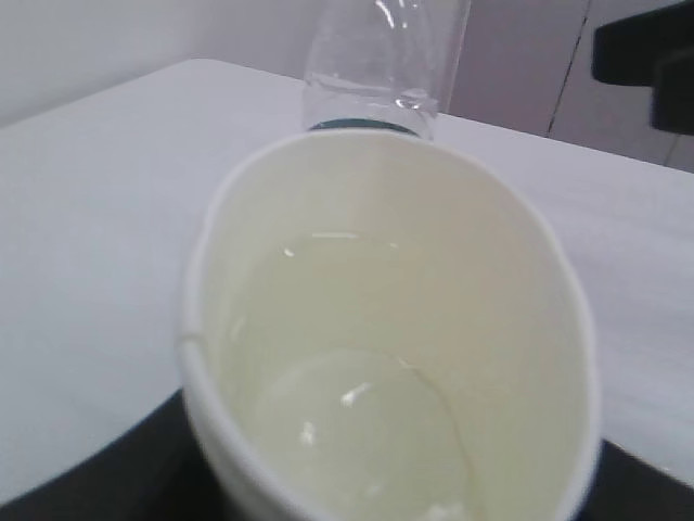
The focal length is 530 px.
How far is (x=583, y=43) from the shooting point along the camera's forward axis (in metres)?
1.575

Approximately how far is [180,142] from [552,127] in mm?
1576

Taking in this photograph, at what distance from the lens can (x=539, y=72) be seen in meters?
1.661

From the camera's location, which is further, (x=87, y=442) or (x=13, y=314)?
(x=13, y=314)

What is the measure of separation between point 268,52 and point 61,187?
0.410 m

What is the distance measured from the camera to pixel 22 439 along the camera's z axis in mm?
190

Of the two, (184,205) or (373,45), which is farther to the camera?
(184,205)

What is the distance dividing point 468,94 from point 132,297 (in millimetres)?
1683

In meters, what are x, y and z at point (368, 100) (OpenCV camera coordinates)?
(0.008, -0.057, 0.213)

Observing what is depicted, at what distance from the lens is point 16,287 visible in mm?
254

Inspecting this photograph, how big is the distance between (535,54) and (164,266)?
1629 millimetres

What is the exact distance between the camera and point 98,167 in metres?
0.352

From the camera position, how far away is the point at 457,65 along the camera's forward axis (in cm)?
173.8

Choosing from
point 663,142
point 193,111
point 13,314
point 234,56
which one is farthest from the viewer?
point 663,142

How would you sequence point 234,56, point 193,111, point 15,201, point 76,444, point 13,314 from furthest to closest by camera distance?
1. point 234,56
2. point 193,111
3. point 15,201
4. point 13,314
5. point 76,444

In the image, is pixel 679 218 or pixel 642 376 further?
pixel 679 218

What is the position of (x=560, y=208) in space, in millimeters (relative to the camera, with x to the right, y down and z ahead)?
(145, -23, 364)

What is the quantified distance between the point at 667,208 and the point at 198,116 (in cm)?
35.9

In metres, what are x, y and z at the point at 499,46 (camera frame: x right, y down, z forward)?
(0.473, -0.610, 1.666)

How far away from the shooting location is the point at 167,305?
25.2cm

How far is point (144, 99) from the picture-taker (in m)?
0.454

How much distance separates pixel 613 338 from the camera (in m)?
0.262

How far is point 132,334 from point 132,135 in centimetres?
21.1
